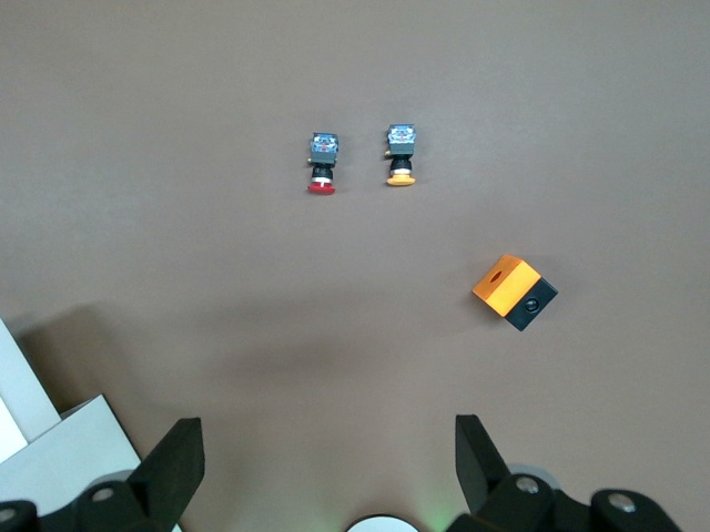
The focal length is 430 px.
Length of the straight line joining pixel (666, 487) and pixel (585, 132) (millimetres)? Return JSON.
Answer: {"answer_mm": 559}
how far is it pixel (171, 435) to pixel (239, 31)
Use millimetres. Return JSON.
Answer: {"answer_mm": 584}
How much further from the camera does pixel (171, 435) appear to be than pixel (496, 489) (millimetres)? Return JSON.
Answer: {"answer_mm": 38}
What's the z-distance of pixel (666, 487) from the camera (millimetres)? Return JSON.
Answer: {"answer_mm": 662}
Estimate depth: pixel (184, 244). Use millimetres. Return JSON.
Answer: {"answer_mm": 627}
